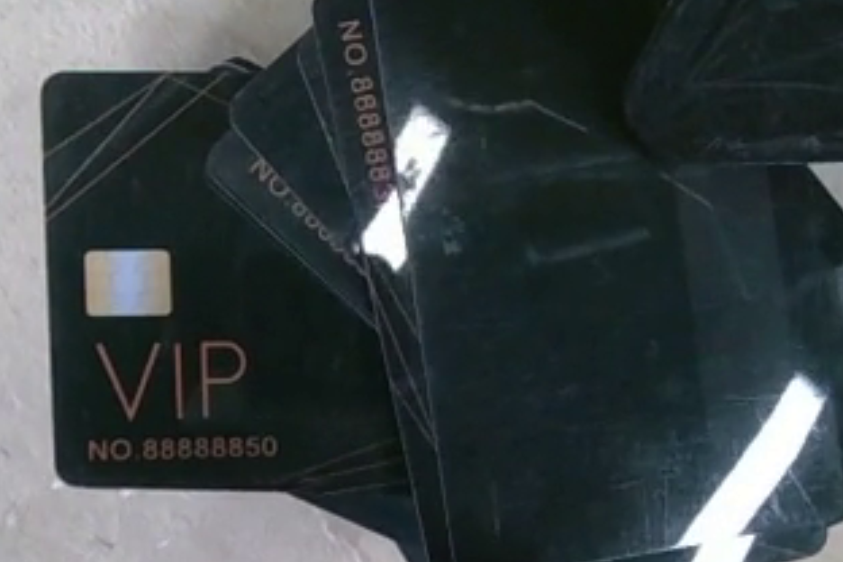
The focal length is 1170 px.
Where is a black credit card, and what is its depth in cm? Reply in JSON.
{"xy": [212, 358], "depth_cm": 15.4}
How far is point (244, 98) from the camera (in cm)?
14.6
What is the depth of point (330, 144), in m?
0.144
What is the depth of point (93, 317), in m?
0.153
